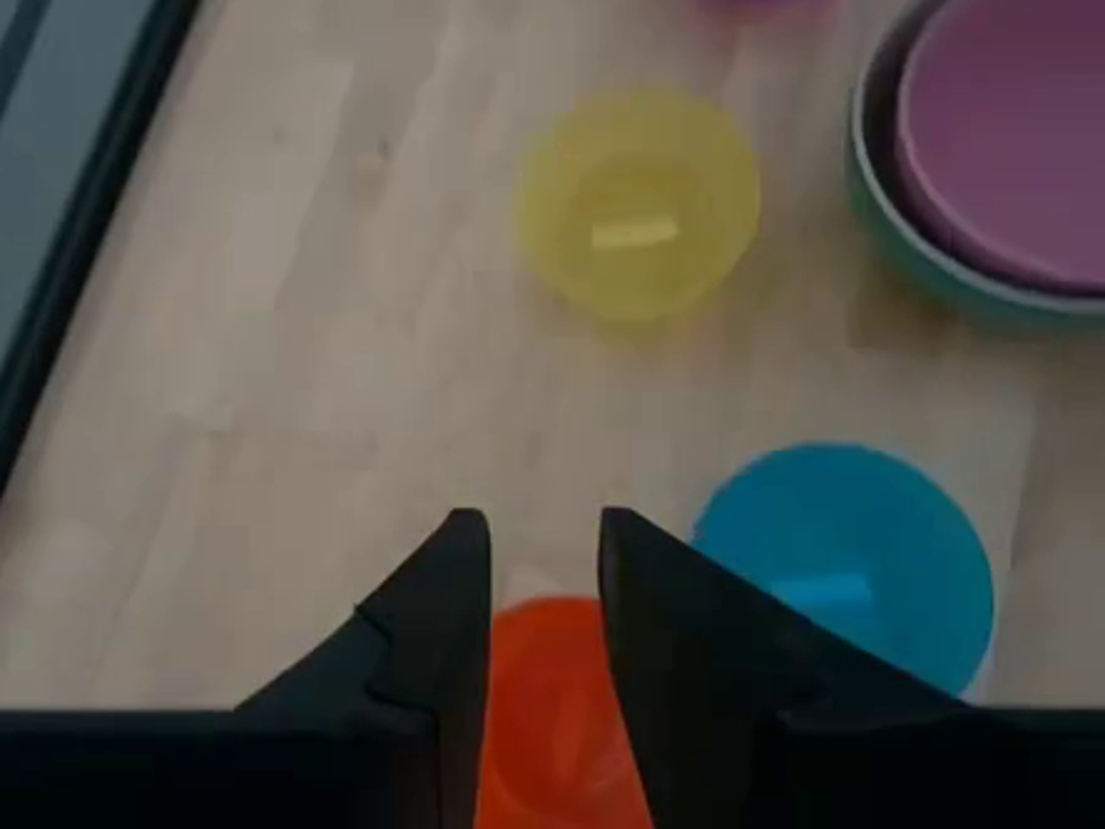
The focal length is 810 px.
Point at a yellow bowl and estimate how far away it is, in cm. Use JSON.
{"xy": [640, 175], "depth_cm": 43.4}
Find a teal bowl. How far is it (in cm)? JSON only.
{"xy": [1011, 304], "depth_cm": 32.2}
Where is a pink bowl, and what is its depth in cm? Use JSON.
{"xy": [1083, 93], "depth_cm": 32.8}
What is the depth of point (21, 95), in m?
1.504
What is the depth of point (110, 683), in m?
0.428
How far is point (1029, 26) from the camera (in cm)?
33.0
